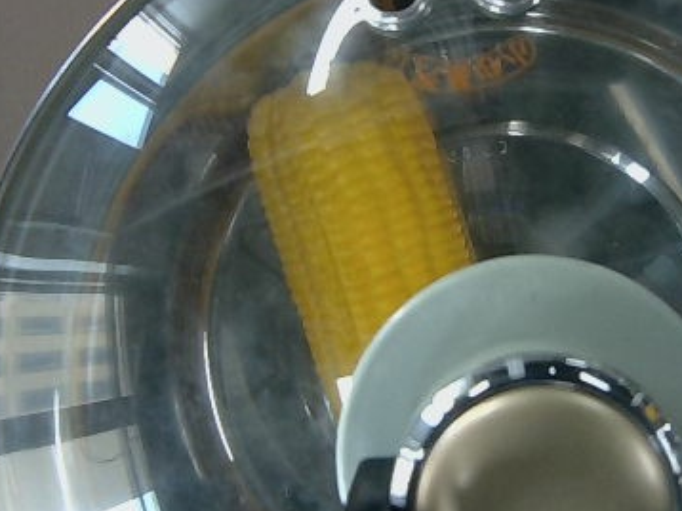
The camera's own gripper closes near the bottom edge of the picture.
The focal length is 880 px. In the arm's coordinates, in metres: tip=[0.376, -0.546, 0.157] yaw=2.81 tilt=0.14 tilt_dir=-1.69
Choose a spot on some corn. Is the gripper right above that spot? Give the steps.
Corn: at (345, 161)
Where the gripper would land: (534, 504)
Gap right in the image ≈ -0.043 m
Gap up in the image ≈ 0.067 m
Image right, in the arm's axes = (cos(yaw), sin(yaw)) = (cos(2.81), sin(2.81)) = (-0.946, 0.326)
Image up, in the arm's axes = (-sin(yaw), cos(yaw)) = (-0.326, -0.946)
Move = gap right * image right + gap up * image up = -0.043 * (-0.946, 0.326) + 0.067 * (-0.326, -0.946) = (0.019, -0.077) m
Goal = tip + move = (0.376, -0.546) + (0.019, -0.077) = (0.395, -0.623) m
Distance to move = sqrt(0.019^2 + (-0.077)^2) = 0.079 m
Lined up (within 0.02 m)? 0.079 >= 0.02, so no
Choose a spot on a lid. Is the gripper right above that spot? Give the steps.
Lid: at (448, 56)
Where the gripper would land: (534, 504)
Gap right in the image ≈ -0.017 m
Gap up in the image ≈ 0.092 m
Image right, in the arm's axes = (cos(yaw), sin(yaw)) = (cos(2.81), sin(2.81)) = (-0.946, 0.326)
Image up, in the arm's axes = (-sin(yaw), cos(yaw)) = (-0.326, -0.946)
Move = gap right * image right + gap up * image up = -0.017 * (-0.946, 0.326) + 0.092 * (-0.326, -0.946) = (-0.014, -0.093) m
Goal = tip + move = (0.376, -0.546) + (-0.014, -0.093) = (0.362, -0.639) m
Distance to move = sqrt((-0.014)^2 + (-0.093)^2) = 0.094 m
Lined up (within 0.02 m)? 0.094 >= 0.02, so no
